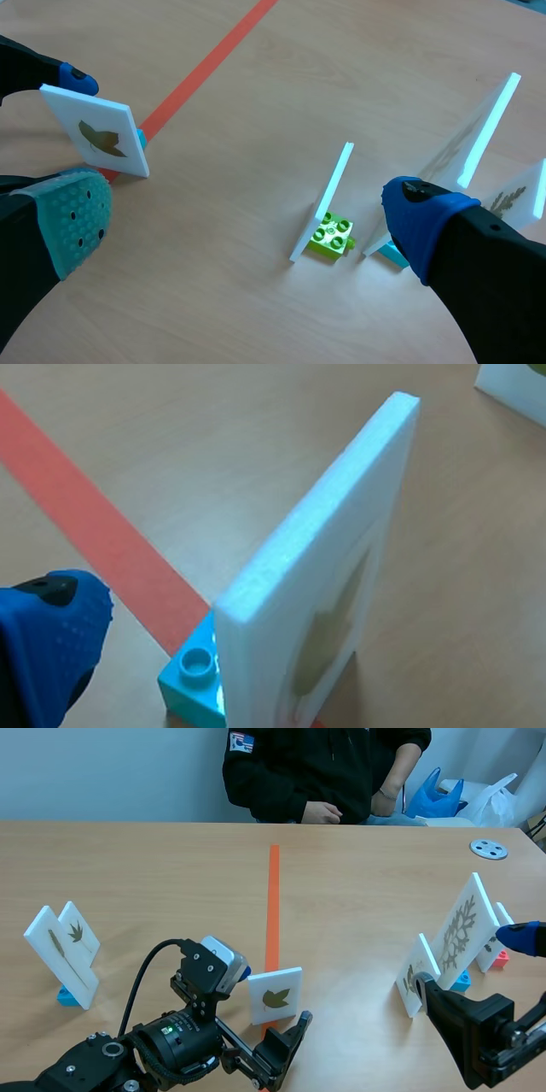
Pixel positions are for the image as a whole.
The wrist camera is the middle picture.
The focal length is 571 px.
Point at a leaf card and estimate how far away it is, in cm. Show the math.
Position in the image: (322, 601)
Opposite edges: (227, 726), (418, 400)
Size in pixels = sqrt((418 - 227)^2 + (726 - 400)^2) = 378 px
Physical size ≈ 6.9 cm
Depth = focal length * physical size / size in pixels = 571 * 6.9 / 378 = 10.4 cm
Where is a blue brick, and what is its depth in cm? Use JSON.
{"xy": [194, 686], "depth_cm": 14.1}
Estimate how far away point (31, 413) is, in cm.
21.7
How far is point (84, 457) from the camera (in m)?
0.207
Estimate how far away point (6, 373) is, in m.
0.228
